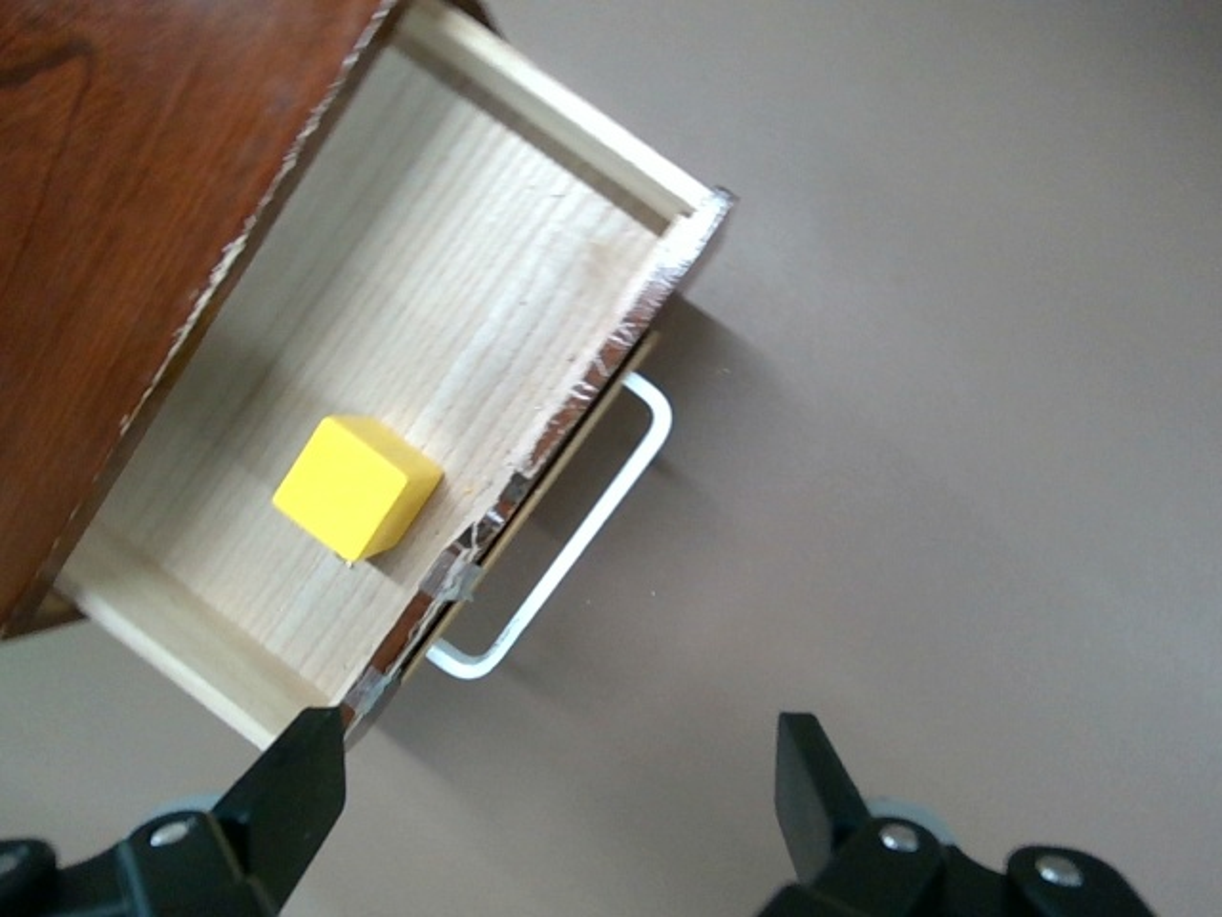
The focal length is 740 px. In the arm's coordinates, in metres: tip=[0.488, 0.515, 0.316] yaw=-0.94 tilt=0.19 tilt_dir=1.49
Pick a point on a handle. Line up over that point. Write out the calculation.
Handle: at (571, 553)
Going straight down, the gripper lands at: (665, 556)
Gap right in the picture ≈ -0.034 m
Gap up in the picture ≈ 0.018 m
Picture right, in the arm's axes = (cos(yaw), sin(yaw)) = (cos(-0.94), sin(-0.94)) = (0.590, -0.808)
Picture up, in the arm's axes = (-sin(yaw), cos(yaw)) = (0.808, 0.590)
Move = gap right · picture right + gap up · picture up = -0.034 · (0.590, -0.808) + 0.018 · (0.808, 0.590) = (-0.006, 0.038) m
New position = tip + move = (0.488, 0.515) + (-0.006, 0.038) = (0.482, 0.553) m
Distance to move = √((-0.006)² + 0.038²) = 0.038 m
Lined up before moving (within 0.02 m)? 0.038 ≥ 0.02, so no
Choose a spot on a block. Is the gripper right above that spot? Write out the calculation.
Block: at (356, 486)
Going straight down, the gripper lands at: (665, 556)
Gap right in the picture ≈ -0.127 m
Gap up in the picture ≈ 0.051 m
Picture right, in the arm's axes = (cos(yaw), sin(yaw)) = (cos(-0.94), sin(-0.94)) = (0.590, -0.808)
Picture up, in the arm's axes = (-sin(yaw), cos(yaw)) = (0.808, 0.590)
Move = gap right · picture right + gap up · picture up = -0.127 · (0.590, -0.808) + 0.051 · (0.808, 0.590) = (-0.034, 0.133) m
New position = tip + move = (0.488, 0.515) + (-0.034, 0.133) = (0.454, 0.648) m
Distance to move = √((-0.034)² + 0.133²) = 0.137 m
Lined up (within 0.02 m)? 0.137 ≥ 0.02, so no
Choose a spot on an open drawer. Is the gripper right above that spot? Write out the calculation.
Open drawer: at (384, 383)
Going straight down, the gripper lands at: (665, 556)
Gap right in the picture ≈ -0.134 m
Gap up in the picture ≈ 0.103 m
Picture right, in the arm's axes = (cos(yaw), sin(yaw)) = (cos(-0.94), sin(-0.94)) = (0.590, -0.808)
Picture up, in the arm's axes = (-sin(yaw), cos(yaw)) = (0.808, 0.590)
Move = gap right · picture right + gap up · picture up = -0.134 · (0.590, -0.808) + 0.103 · (0.808, 0.590) = (0.004, 0.169) m
New position = tip + move = (0.488, 0.515) + (0.004, 0.169) = (0.492, 0.684) m
Distance to move = √(0.004² + 0.169²) = 0.169 m
Lined up (within 0.02 m)? 0.169 ≥ 0.02, so no
